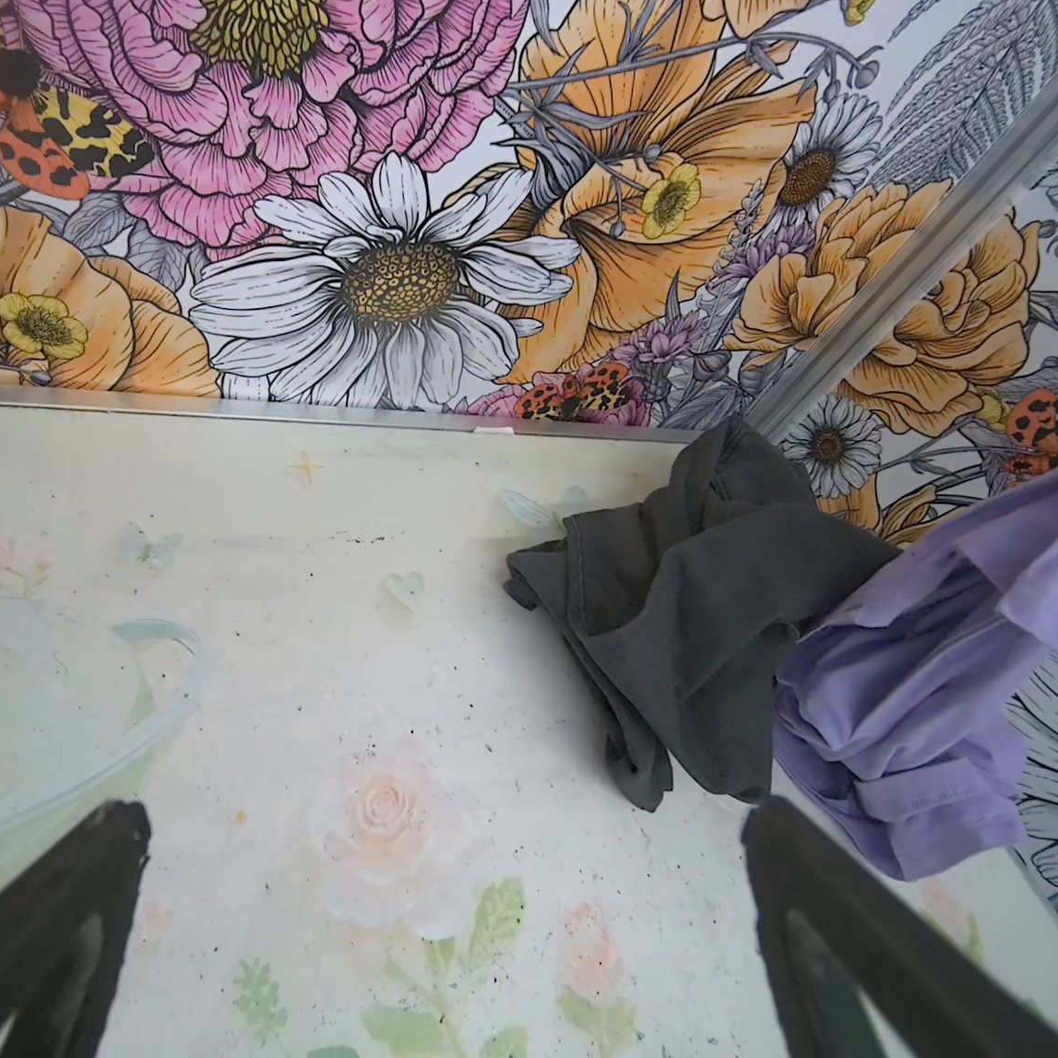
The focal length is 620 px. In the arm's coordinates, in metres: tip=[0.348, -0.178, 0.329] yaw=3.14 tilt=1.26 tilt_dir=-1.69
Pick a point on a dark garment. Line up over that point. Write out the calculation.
Dark garment: at (686, 602)
Going straight down, the gripper lands at: (224, 1053)
Error right in the picture ≈ 0.261 m
Error up in the picture ≈ 0.228 m
Picture right, in the arm's axes = (cos(yaw), sin(yaw)) = (cos(3.14), sin(3.14)) = (-1.000, 0.002)
Picture up, in the arm's axes = (-sin(yaw), cos(yaw)) = (-0.002, -1.000)
Move = error right · picture right + error up · picture up = 0.261 · (-1.000, 0.002) + 0.228 · (-0.002, -1.000) = (-0.261, -0.227) m
Target = tip + move = (0.348, -0.178) + (-0.261, -0.227) = (0.087, -0.405) m
Distance to move = √((-0.261)² + (-0.227)²) = 0.346 m
Lined up already (within 0.02 m)? 0.346 ≥ 0.02, so no
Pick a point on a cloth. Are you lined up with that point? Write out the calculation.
Cloth: at (926, 690)
Going straight down, the gripper lands at: (224, 1053)
Error right in the picture ≈ 0.355 m
Error up in the picture ≈ 0.146 m
Picture right, in the arm's axes = (cos(yaw), sin(yaw)) = (cos(3.14), sin(3.14)) = (-1.000, 0.002)
Picture up, in the arm's axes = (-sin(yaw), cos(yaw)) = (-0.002, -1.000)
Move = error right · picture right + error up · picture up = 0.355 · (-1.000, 0.002) + 0.146 · (-0.002, -1.000) = (-0.355, -0.145) m
Target = tip + move = (0.348, -0.178) + (-0.355, -0.145) = (-0.007, -0.323) m
Distance to move = √((-0.355)² + (-0.145)²) = 0.383 m
Lined up (within 0.02 m)? 0.383 ≥ 0.02, so no
